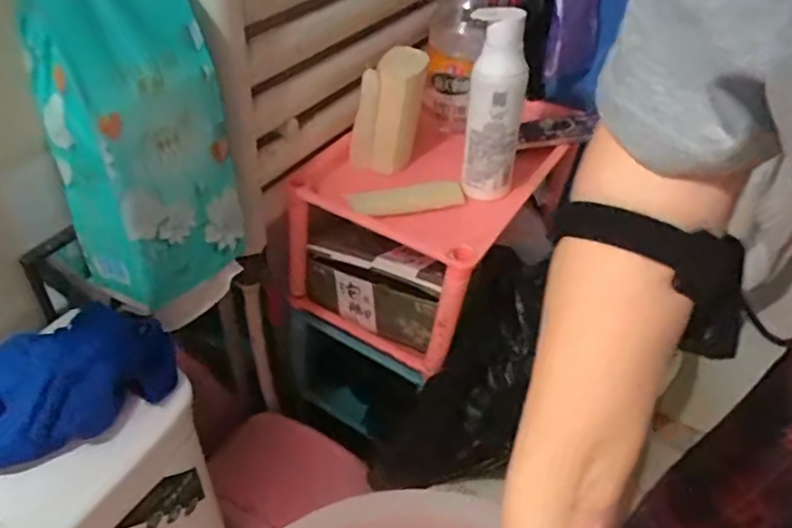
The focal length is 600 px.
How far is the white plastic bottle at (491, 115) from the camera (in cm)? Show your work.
Edges: (502, 7), (490, 200)
Actual span ≈ 23.2 cm
Span in pixels = √((502 − 490)² + (200 − 7)²) = 193 px
Depth = focal length × actual span / span in pixels = 600 × 23.2 / 193 = 72.1 cm
